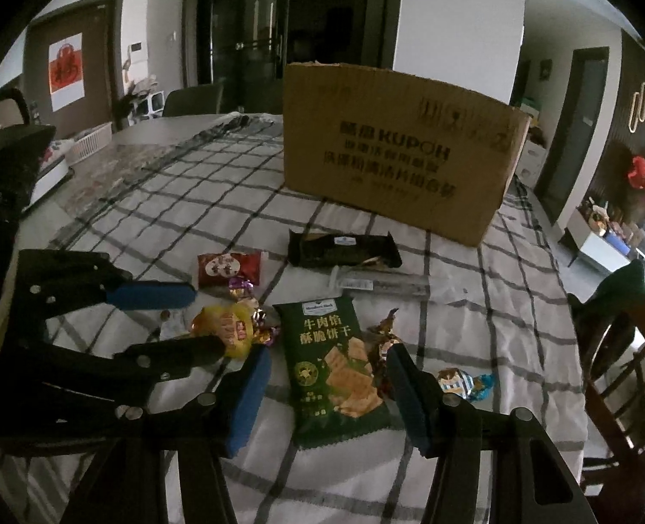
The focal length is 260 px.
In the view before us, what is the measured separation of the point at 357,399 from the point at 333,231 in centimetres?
16.2

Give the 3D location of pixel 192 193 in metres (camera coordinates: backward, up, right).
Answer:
(-0.303, 0.091, -0.167)

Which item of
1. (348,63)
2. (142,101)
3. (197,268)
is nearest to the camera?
(197,268)

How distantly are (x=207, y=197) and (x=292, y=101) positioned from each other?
0.151 m

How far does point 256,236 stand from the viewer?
0.239m

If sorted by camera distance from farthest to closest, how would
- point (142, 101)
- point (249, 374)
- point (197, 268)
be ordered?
point (142, 101), point (197, 268), point (249, 374)

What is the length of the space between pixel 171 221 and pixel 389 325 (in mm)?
248

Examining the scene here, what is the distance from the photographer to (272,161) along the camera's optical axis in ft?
1.234

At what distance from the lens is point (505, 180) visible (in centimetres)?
18.1

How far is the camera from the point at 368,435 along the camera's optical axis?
0.118 metres

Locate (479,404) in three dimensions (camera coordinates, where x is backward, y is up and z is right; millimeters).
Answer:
(-126, -88, 98)

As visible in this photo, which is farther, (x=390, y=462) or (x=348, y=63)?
(x=348, y=63)

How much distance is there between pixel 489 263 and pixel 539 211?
2.807 m

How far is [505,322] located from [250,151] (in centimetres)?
43.7

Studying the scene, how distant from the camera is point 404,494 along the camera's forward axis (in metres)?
0.091

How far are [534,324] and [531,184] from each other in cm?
348.2

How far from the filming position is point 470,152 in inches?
7.21

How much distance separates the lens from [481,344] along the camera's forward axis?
0.524ft

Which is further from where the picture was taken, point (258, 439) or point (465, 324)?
point (465, 324)

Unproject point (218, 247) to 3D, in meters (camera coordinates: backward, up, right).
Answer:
(-0.225, 0.014, -0.094)

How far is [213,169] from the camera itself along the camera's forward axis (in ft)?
1.175

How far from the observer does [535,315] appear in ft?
0.585

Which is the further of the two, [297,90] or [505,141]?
[297,90]
